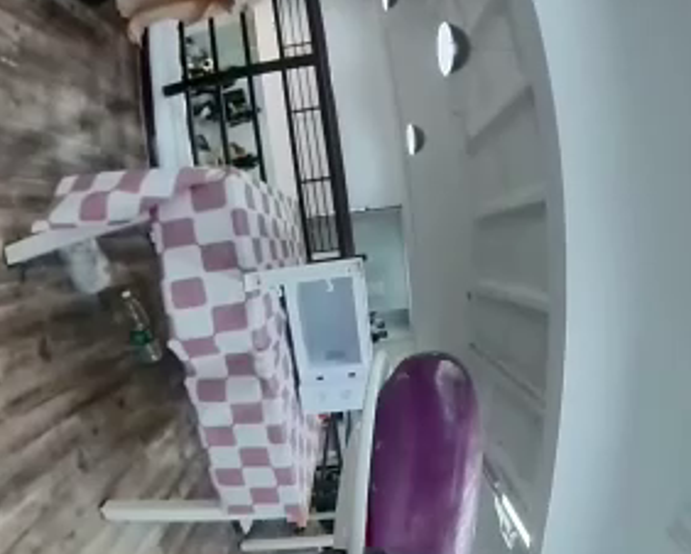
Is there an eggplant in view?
Yes.
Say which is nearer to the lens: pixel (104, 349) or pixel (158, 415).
pixel (104, 349)
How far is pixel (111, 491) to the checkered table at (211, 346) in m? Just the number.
0.84
